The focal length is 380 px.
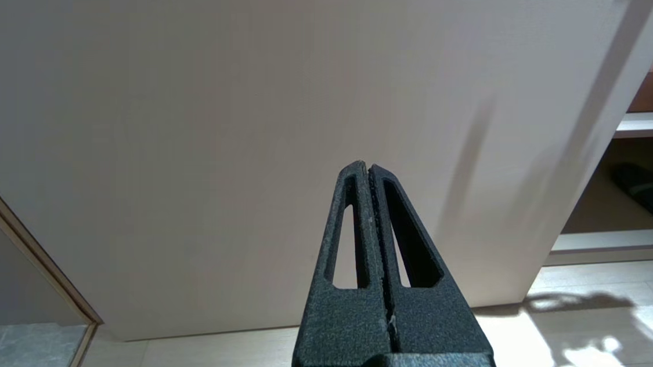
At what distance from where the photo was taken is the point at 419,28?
1.478ft

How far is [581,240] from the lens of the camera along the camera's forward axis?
963 millimetres

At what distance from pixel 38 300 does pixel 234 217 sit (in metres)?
0.526

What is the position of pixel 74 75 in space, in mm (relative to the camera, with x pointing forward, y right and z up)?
(453, -301, 129)

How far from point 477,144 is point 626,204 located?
2.556ft

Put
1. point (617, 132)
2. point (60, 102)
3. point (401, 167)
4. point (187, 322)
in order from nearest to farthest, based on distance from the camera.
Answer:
point (60, 102) → point (401, 167) → point (617, 132) → point (187, 322)

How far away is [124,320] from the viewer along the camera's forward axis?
0.785m

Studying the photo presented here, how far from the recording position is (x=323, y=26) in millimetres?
440

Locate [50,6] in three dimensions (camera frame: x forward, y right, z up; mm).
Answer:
(405, -294, 188)

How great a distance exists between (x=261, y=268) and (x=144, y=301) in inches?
9.99

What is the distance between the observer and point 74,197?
569 millimetres

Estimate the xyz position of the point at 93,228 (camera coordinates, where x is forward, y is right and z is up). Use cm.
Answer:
(61.2, -37.8, -7.4)

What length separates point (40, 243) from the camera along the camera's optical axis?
62.7 cm

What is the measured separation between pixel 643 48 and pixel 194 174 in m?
0.640

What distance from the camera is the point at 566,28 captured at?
0.465m

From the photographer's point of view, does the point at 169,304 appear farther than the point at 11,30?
Yes

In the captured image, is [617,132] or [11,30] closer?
[11,30]

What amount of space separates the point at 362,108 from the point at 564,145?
0.336 metres

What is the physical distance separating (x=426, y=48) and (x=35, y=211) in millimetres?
620

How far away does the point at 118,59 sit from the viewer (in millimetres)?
445

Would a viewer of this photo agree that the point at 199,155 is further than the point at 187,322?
No

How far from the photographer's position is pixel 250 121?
1.676 ft

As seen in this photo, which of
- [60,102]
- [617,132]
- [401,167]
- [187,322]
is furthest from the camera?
[187,322]
